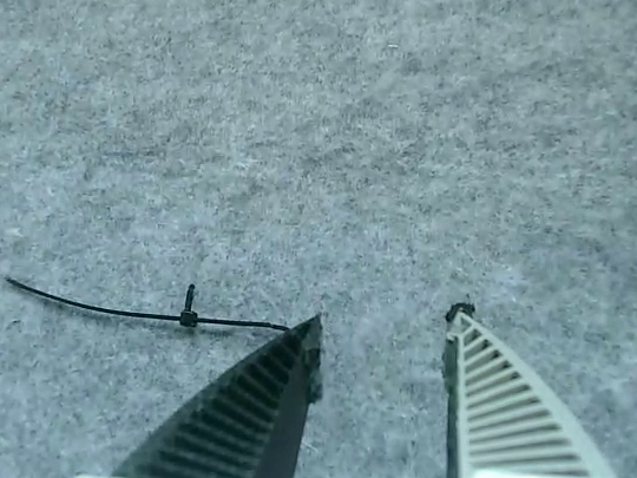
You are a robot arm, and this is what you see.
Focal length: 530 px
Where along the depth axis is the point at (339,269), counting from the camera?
Approx. 6.6 inches

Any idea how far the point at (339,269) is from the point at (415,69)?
Approx. 2.9 inches

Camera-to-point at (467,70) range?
Approx. 7.0 inches

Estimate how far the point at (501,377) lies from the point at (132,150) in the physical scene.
Approx. 6.1 inches

